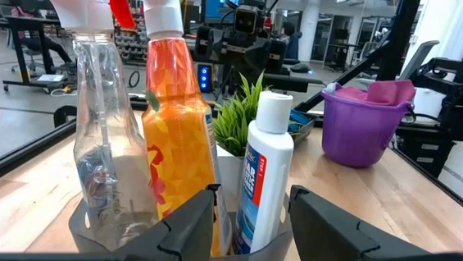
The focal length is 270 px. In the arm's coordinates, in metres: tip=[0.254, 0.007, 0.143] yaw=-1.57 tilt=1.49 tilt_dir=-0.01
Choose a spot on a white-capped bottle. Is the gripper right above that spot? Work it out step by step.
White-capped bottle: pixel (265, 171)
Spot straight below the gripper: below the picture
Error right in the picture ≈ 0.021 m
Error up in the picture ≈ 0.092 m
Picture right, in the arm's axes = (cos(yaw), sin(yaw)) = (cos(-1.57), sin(-1.57)) = (0.001, -1.000)
Picture up, in the arm's axes = (-sin(yaw), cos(yaw)) = (1.000, 0.001)
Move = error right × picture right + error up × picture up = 0.021 × (0.001, -1.000) + 0.092 × (1.000, 0.001) = (0.092, -0.021) m
Target = tip + move = (0.254, 0.007) + (0.092, -0.021) = (0.346, -0.014) m
Distance to move = √(0.092² + (-0.021)²) = 0.094 m
Lined up (within 0.02 m)? 0.094 ≥ 0.02, so no
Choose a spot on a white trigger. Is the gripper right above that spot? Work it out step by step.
White trigger: pixel (163, 18)
Spot straight below the gripper: below the picture
Error right in the picture ≈ -0.072 m
Error up in the picture ≈ 0.160 m
Picture right, in the arm's axes = (cos(yaw), sin(yaw)) = (cos(-1.57), sin(-1.57)) = (0.001, -1.000)
Picture up, in the arm's axes = (-sin(yaw), cos(yaw)) = (1.000, 0.001)
Move = error right × picture right + error up × picture up = -0.072 × (0.001, -1.000) + 0.160 × (1.000, 0.001) = (0.160, 0.072) m
Target = tip + move = (0.254, 0.007) + (0.160, 0.072) = (0.414, 0.079) m
Distance to move = √(0.160² + 0.072²) = 0.175 m
Lined up (within 0.02 m)? 0.175 ≥ 0.02, so no
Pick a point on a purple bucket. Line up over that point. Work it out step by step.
Purple bucket: pixel (359, 130)
Spot straight below the gripper: below the picture
Error right in the picture ≈ 0.232 m
Error up in the picture ≈ 0.362 m
Picture right, in the arm's axes = (cos(yaw), sin(yaw)) = (cos(-1.57), sin(-1.57)) = (0.001, -1.000)
Picture up, in the arm's axes = (-sin(yaw), cos(yaw)) = (1.000, 0.001)
Move = error right × picture right + error up × picture up = 0.232 × (0.001, -1.000) + 0.362 × (1.000, 0.001) = (0.362, -0.232) m
Target = tip + move = (0.254, 0.007) + (0.362, -0.232) = (0.616, -0.225) m
Distance to move = √(0.362² + (-0.232)²) = 0.430 m
Lined up to begin with (within 0.02 m)? 0.430 ≥ 0.02, so no
